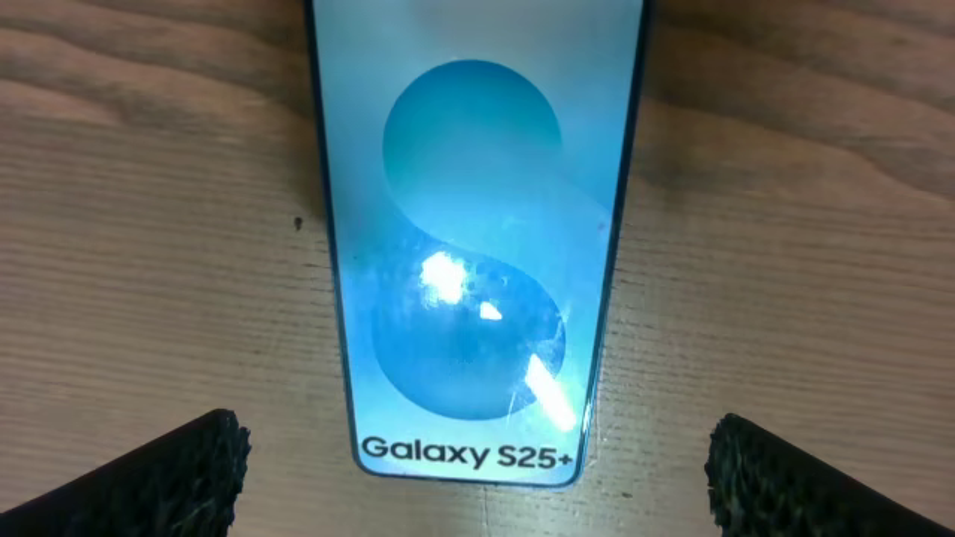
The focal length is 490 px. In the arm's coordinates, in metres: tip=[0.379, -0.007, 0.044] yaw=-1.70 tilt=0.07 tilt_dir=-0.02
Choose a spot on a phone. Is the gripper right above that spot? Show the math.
Phone: at (475, 91)
Spot straight below the gripper: (479, 330)
Gap right in the image ≈ -0.001 m
Gap up in the image ≈ 0.063 m
Image right, in the arm's axes = (cos(yaw), sin(yaw)) = (cos(-1.70), sin(-1.70)) = (-0.129, -0.992)
Image up, in the arm's axes = (-sin(yaw), cos(yaw)) = (0.992, -0.129)
Move = gap right * image right + gap up * image up = -0.001 * (-0.129, -0.992) + 0.063 * (0.992, -0.129) = (0.063, -0.007) m
Target = tip + move = (0.379, -0.007) + (0.063, -0.007) = (0.442, -0.014) m
Distance to move = sqrt(0.063^2 + (-0.007)^2) = 0.063 m
Lined up (within 0.02 m)? 0.063 >= 0.02, so no
